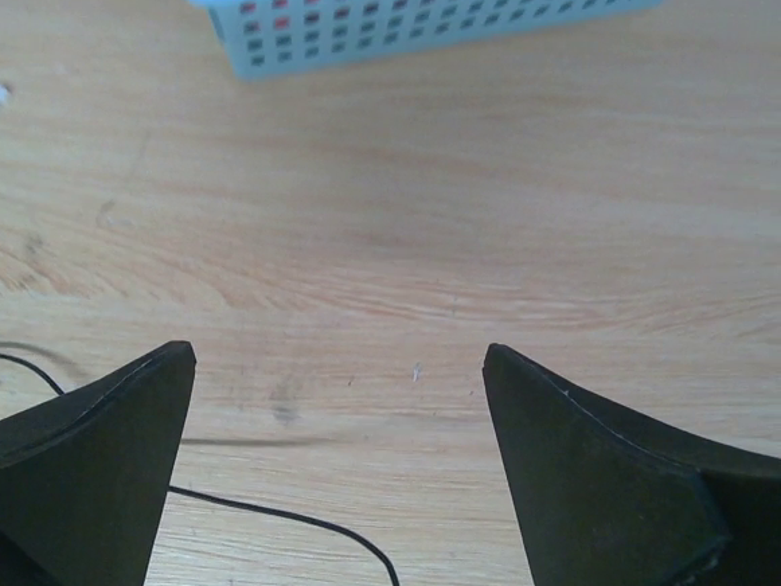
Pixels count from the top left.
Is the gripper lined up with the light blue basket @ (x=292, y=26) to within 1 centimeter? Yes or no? no
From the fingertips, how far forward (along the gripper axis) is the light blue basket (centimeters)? 18.4 centimeters
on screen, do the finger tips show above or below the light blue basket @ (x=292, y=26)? below
